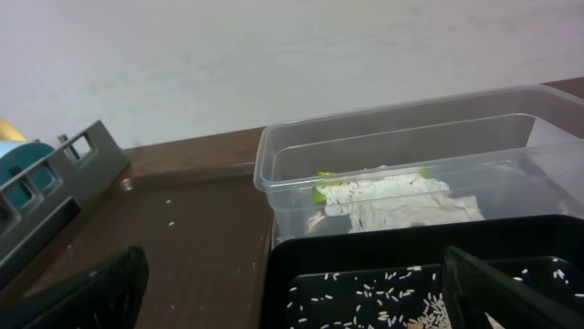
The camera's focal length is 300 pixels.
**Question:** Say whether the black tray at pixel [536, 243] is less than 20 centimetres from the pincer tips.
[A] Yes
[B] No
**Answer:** B

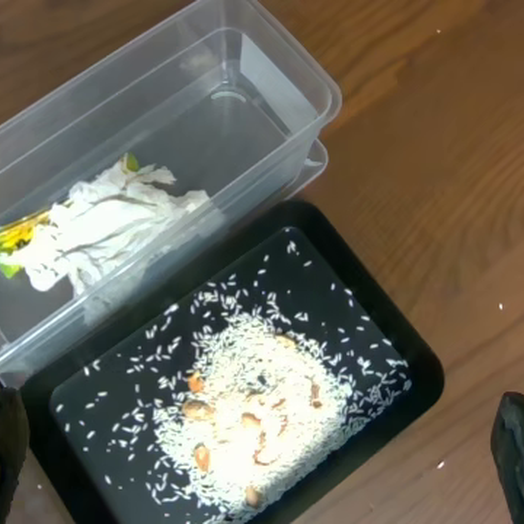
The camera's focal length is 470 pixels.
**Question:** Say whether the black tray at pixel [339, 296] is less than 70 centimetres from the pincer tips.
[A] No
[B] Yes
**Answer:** B

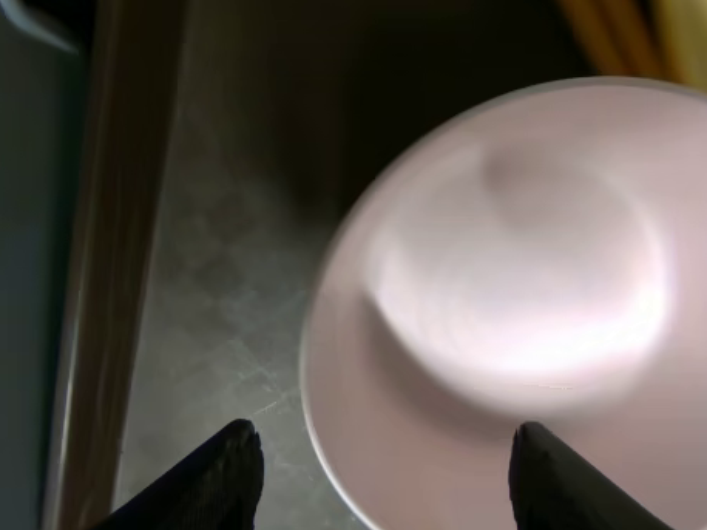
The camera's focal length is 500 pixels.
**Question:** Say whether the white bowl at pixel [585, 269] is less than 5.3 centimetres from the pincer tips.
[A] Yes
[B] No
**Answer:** B

